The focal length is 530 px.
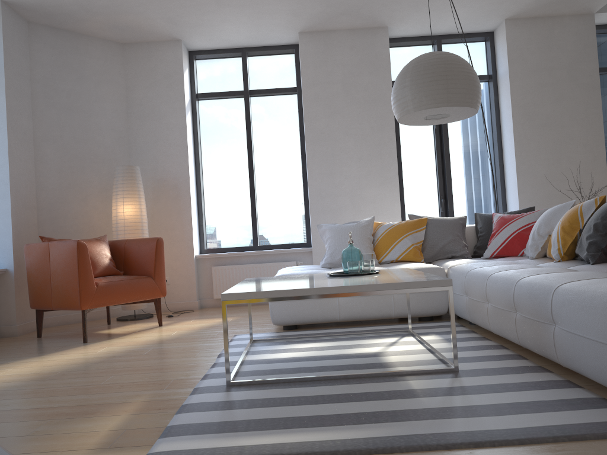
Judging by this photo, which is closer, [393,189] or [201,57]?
[393,189]

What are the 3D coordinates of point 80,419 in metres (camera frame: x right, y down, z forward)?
(-0.91, 0.78, 2.14)

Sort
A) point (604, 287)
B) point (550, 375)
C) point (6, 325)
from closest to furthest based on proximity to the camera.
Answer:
point (604, 287)
point (550, 375)
point (6, 325)

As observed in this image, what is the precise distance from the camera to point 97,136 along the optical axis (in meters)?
5.57

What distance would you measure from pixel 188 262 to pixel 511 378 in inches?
162

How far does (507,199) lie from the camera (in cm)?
611

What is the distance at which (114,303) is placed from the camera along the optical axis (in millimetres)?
4230

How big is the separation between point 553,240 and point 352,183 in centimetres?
266

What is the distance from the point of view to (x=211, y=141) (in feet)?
20.6

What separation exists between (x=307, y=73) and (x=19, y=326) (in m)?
3.82

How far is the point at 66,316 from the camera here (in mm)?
5208

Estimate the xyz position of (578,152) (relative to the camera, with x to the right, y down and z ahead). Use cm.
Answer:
(304, -83, 580)

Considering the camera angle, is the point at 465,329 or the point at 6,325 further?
the point at 6,325

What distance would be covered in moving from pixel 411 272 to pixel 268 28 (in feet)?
12.1

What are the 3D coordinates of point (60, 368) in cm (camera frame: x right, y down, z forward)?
(-145, 85, 315)

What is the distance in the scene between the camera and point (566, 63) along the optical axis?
230 inches

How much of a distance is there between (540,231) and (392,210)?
2.16 metres

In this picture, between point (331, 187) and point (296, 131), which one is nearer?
point (331, 187)

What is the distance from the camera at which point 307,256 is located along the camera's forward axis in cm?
592

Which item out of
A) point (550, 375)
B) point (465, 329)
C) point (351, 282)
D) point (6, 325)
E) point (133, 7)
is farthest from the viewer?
point (133, 7)

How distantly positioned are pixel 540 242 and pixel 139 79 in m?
4.45

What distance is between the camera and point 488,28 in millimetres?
6072

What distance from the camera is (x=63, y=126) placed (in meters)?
5.33
